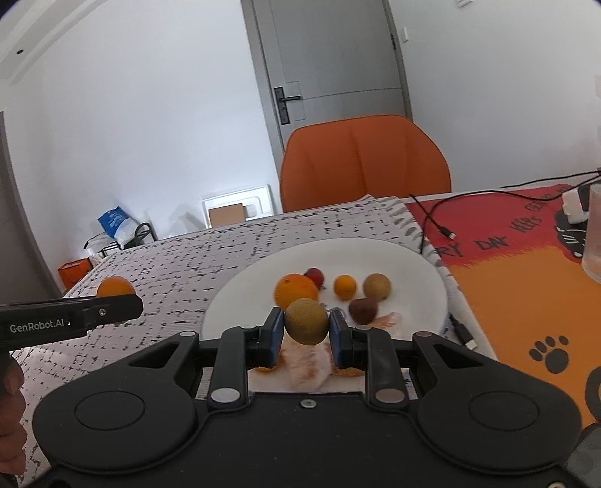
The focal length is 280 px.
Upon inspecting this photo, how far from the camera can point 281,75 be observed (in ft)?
4.652

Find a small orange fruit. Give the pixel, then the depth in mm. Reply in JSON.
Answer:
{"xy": [345, 287], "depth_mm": 260}

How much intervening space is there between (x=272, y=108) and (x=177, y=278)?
4.665ft

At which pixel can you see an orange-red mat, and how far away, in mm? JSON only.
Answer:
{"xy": [526, 293], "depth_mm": 222}

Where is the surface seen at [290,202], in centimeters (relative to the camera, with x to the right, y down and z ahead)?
(-4.7, -11.4, 69.1)

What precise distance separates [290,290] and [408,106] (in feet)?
5.434

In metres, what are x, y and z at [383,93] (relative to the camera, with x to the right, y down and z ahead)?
(0.449, -0.931, 1.461)

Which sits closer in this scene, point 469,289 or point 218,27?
point 469,289

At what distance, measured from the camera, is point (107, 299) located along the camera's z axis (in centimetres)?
13.6

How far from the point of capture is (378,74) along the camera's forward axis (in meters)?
1.408

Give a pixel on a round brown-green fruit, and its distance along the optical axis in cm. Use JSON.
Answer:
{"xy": [306, 321], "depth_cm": 12.4}

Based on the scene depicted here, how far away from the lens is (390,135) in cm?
74.1

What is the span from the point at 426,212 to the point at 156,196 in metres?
1.867

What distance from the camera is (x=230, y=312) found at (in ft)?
0.812

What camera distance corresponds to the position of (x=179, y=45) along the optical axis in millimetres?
1295

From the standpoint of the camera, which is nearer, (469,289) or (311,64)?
(469,289)

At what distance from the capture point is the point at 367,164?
76.5cm

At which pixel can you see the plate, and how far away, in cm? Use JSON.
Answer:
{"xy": [413, 263], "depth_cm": 24.6}

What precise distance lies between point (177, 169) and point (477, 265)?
1832 millimetres

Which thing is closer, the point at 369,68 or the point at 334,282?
the point at 334,282

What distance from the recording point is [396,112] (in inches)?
59.41
